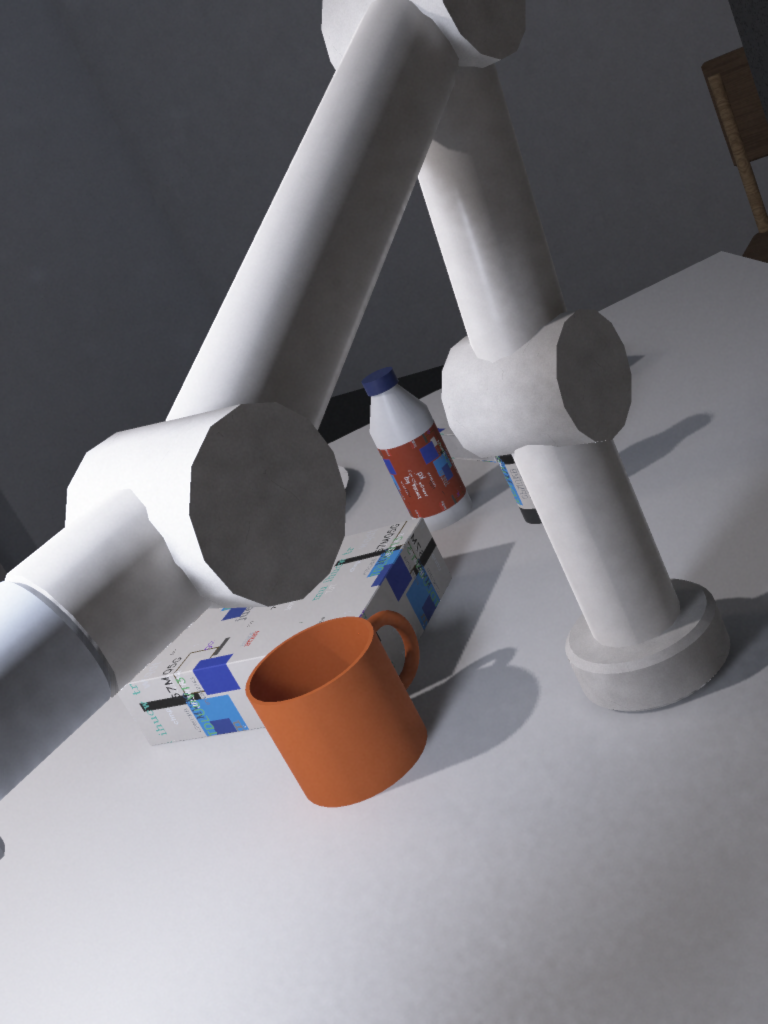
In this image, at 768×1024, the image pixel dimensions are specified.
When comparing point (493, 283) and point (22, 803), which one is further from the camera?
point (22, 803)

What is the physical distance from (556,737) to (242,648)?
262 mm

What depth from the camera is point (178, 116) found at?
14.678 feet

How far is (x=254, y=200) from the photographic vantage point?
4524 mm

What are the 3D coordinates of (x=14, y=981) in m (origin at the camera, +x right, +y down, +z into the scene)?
(-0.227, 0.288, 0.691)

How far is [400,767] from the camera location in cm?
69.8

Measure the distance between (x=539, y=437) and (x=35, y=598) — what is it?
0.31 m

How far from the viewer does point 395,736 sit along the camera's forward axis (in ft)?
2.28

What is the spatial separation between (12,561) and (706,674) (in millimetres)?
3573

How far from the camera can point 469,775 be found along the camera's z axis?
0.67 meters

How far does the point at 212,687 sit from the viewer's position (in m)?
0.83

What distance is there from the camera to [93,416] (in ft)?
14.06

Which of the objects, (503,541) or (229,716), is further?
(503,541)

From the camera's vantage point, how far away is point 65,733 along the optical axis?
360 millimetres

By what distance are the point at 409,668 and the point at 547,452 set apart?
0.22 m

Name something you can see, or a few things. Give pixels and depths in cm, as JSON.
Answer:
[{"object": "mug", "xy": [344, 716], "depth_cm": 67.5}]

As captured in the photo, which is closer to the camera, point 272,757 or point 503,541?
point 272,757

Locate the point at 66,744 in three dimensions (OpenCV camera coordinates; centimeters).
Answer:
(-27.2, 19.9, 96.4)
